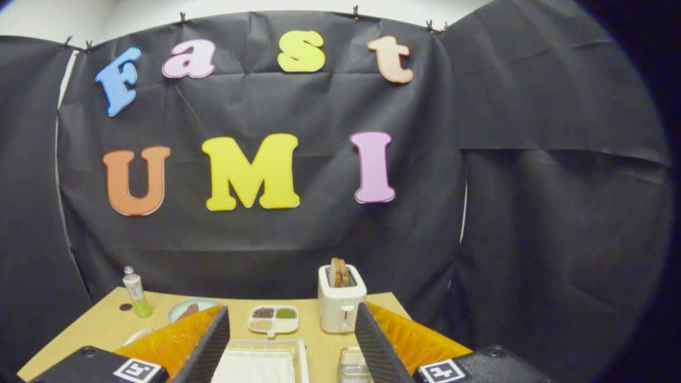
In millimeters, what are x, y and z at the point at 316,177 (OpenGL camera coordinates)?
(-84, 58, -924)

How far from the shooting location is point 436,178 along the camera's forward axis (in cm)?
102.7

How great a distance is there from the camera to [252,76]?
0.847 meters

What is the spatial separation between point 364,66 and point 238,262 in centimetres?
102.1

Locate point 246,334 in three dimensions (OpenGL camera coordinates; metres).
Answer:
(-0.254, -0.468, -0.587)

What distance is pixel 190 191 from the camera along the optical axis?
815 mm

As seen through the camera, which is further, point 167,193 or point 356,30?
point 356,30

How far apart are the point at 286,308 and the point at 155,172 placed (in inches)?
29.07

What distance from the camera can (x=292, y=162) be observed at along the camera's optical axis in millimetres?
904

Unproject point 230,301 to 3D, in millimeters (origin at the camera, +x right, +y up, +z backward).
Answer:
(-380, -446, -771)

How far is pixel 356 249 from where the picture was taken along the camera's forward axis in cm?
96.9

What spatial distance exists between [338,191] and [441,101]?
0.664m

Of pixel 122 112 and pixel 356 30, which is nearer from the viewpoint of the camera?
pixel 122 112

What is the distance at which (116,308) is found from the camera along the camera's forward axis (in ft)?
1.767

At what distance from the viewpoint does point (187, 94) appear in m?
0.787

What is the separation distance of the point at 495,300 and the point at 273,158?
1053 mm

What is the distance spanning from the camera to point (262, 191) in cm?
88.7

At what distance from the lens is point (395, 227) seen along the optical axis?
1.003m

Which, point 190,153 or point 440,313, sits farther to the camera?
point 440,313

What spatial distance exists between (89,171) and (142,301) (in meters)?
0.678

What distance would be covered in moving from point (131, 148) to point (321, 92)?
78.9 centimetres
